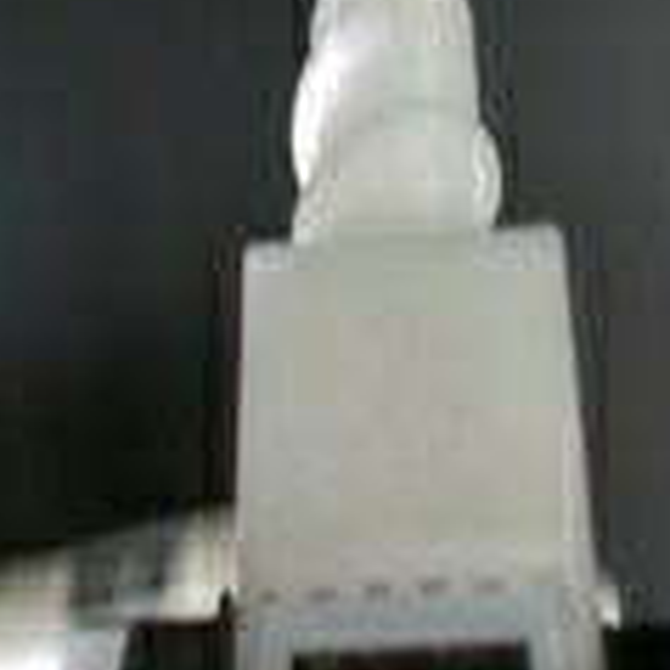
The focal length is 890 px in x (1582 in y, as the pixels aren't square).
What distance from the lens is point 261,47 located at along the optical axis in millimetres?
198

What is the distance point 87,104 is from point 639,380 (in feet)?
0.432

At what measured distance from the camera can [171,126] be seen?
19.8cm

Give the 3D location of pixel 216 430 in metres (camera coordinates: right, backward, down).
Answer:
(-0.027, -0.205, 0.012)

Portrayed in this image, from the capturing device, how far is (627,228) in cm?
20.6

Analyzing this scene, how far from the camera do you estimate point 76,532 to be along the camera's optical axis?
205 millimetres

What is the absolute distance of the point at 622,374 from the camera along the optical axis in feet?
0.685

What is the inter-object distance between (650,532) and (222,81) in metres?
0.117

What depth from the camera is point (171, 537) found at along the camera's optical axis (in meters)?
0.206

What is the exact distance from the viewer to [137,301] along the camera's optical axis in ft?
0.660

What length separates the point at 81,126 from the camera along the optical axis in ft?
0.647

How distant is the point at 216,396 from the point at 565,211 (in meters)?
0.084

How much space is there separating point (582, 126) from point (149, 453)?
10.8 centimetres

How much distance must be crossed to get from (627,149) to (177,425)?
0.110 m

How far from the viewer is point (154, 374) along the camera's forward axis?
20.3cm

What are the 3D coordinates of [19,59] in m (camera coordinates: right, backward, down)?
(-0.069, -0.195, -0.034)

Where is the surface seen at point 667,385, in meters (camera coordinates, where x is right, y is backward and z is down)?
(0.078, -0.210, 0.007)

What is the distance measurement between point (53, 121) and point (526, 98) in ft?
0.350
